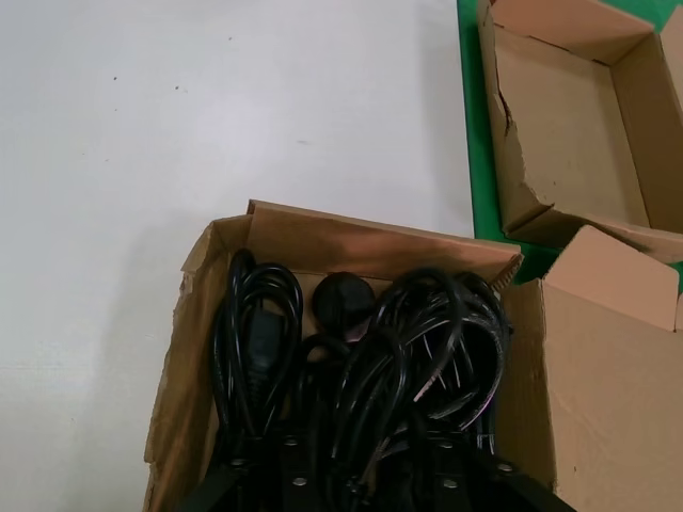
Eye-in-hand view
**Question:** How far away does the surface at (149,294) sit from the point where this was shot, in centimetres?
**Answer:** Roughly 23.8 centimetres.

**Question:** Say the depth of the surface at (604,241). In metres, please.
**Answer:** About 0.292 metres from the camera.

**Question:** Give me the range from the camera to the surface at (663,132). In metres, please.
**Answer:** Estimated at 0.399 metres.

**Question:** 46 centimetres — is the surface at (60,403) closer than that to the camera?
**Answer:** yes

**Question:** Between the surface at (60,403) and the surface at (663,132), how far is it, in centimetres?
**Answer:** The distance is about 52.6 centimetres.

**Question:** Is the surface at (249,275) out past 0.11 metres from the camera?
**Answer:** yes

